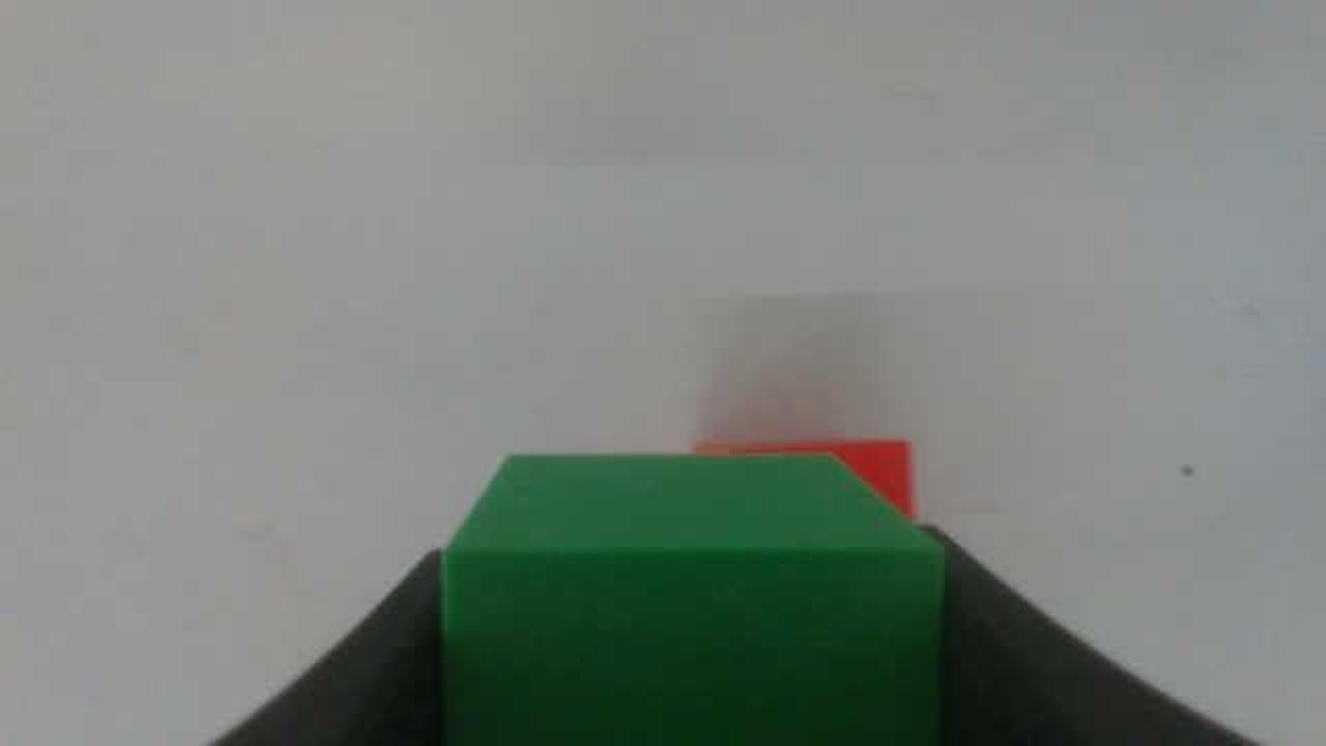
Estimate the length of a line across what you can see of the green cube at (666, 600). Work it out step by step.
Real span ≈ 5.3 cm
Edge pixels: (444, 600), (941, 600)
Apparent span = 941 − 444 = 497 px
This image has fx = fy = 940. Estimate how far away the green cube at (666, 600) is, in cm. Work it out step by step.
Distance from the camera = focal length × real span / apparent span = 940 × 5.3 / 497 = 10.0 cm
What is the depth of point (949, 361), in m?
0.301
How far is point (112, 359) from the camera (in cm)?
26.8
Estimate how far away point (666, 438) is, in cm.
28.7
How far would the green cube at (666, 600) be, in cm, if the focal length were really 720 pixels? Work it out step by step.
Distance from the camera = focal length × real span / apparent span = 720 × 5.3 / 497 = 7.7 cm
